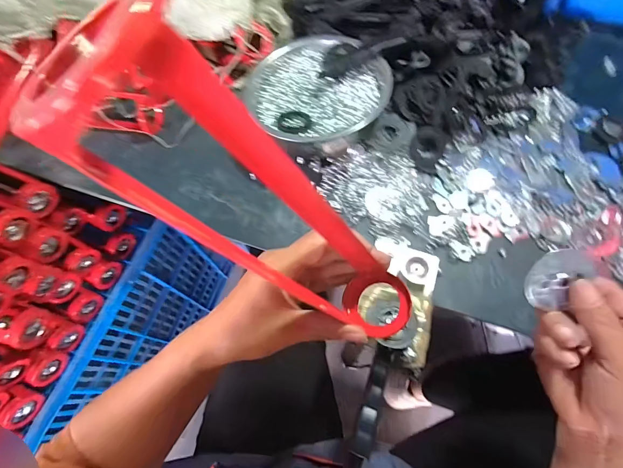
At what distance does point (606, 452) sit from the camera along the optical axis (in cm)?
22.2

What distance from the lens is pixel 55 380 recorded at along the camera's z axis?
52.4 cm

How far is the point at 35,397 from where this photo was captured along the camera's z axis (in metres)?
0.504

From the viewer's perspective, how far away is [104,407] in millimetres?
281

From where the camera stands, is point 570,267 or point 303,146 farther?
point 303,146

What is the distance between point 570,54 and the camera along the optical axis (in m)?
0.535

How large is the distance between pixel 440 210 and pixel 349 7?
12.19 inches

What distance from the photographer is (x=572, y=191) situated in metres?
0.408

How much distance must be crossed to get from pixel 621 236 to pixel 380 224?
0.276m

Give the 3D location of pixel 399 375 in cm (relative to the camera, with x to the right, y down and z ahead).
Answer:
(21.1, 34.1, 78.8)

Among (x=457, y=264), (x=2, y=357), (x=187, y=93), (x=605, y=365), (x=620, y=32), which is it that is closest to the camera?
(x=187, y=93)

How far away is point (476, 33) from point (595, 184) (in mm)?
248

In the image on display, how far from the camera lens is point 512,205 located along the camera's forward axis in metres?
0.407

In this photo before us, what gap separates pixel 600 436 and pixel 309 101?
1.456ft

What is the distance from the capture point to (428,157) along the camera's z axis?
1.411 feet

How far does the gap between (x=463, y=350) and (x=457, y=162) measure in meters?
0.474

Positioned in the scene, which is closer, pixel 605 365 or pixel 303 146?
pixel 605 365

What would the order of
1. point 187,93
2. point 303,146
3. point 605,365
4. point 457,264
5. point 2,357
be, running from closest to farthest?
1. point 187,93
2. point 605,365
3. point 457,264
4. point 303,146
5. point 2,357

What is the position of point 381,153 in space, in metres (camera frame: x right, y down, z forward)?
(0.092, -0.107, 0.432)

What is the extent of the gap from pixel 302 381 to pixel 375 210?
249mm

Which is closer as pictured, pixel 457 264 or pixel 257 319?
pixel 257 319

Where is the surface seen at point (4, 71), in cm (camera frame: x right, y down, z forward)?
(-44.4, -23.5, 47.2)

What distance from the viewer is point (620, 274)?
36.6cm
